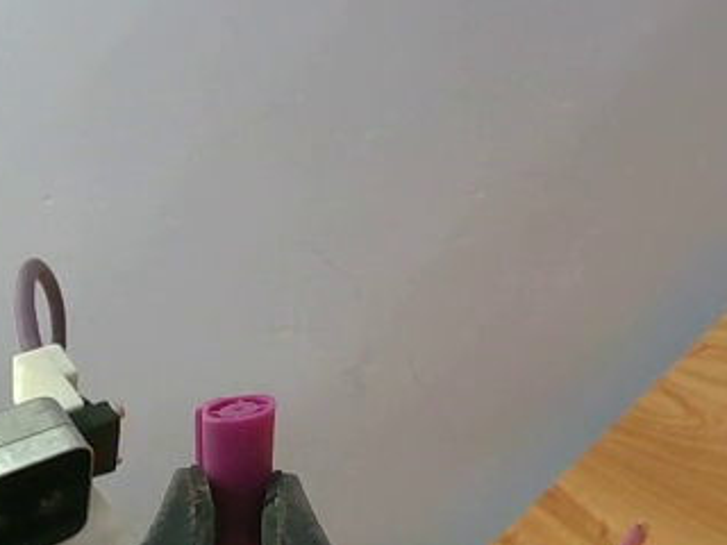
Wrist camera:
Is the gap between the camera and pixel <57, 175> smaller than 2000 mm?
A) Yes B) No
A
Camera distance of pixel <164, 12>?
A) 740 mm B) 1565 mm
A
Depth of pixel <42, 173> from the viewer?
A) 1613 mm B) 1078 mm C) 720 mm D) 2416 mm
C
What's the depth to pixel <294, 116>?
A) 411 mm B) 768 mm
B
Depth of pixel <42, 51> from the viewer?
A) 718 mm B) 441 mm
A
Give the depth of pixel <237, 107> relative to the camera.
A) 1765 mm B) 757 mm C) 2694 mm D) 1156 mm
B
